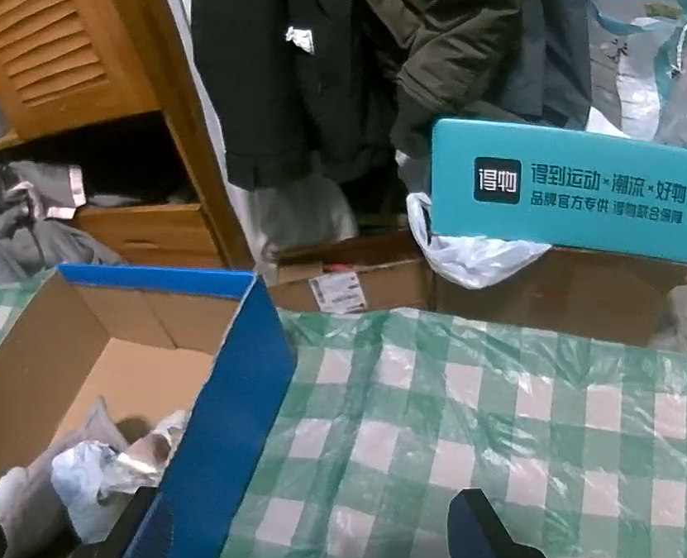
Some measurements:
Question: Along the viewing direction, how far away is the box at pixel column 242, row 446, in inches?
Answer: 13.7

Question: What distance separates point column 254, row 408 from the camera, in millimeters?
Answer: 360

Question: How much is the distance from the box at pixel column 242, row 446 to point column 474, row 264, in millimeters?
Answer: 342

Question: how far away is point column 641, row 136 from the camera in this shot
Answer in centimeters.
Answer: 50.3

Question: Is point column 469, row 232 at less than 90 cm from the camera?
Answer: yes

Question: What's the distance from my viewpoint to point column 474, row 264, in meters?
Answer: 0.569

